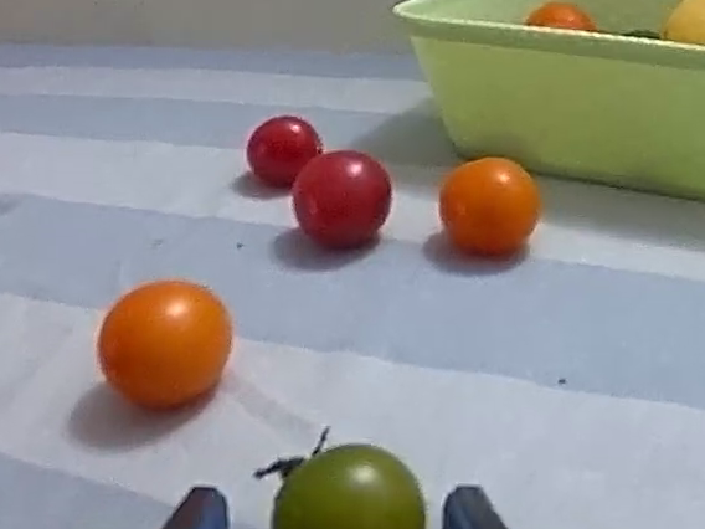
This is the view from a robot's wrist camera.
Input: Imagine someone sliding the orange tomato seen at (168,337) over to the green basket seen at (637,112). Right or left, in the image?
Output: right
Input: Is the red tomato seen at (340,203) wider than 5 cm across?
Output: Nope.
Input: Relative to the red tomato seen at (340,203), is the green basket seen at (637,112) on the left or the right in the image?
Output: right
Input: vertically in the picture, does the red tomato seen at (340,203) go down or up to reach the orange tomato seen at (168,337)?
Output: down
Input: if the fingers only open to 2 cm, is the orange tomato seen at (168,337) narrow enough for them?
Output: Nope.
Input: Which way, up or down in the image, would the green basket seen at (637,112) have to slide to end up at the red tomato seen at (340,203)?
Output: down
